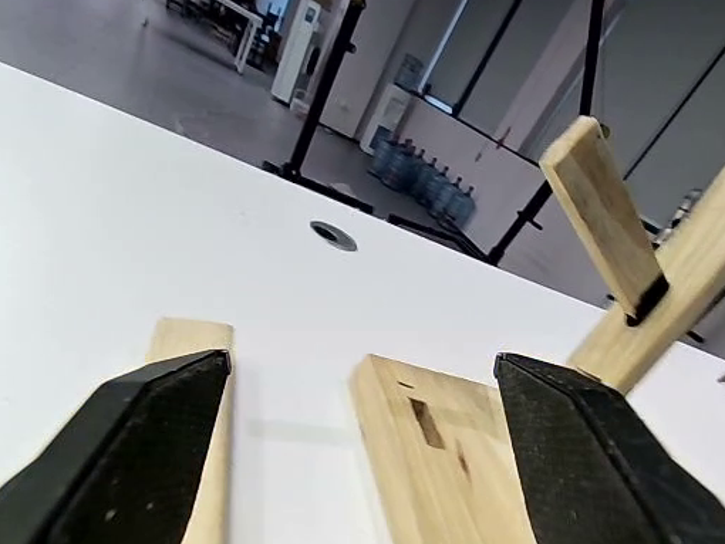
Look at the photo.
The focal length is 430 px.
- Estimate how far from the lens the spot at 344,490 is. I need it in millimeters.
- Around 192 millimetres.
- Estimate how far from the lens the spot at 360,257 is. I need it in millimeters.
- Around 448 millimetres.
- Estimate how far from the lens the spot at 130,399 is. I need it in millimeters.
- Around 65 millimetres.
- Estimate how far from the lens the spot at 279,507 is. I need it in millimeters.
- Around 170 millimetres.
